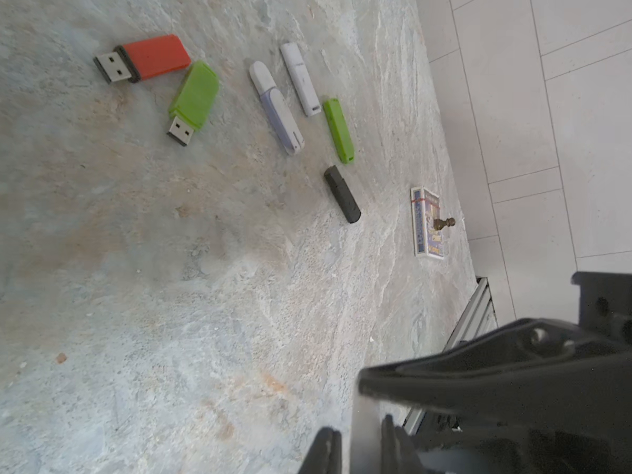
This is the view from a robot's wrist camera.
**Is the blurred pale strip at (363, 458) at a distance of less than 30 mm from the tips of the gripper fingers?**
yep

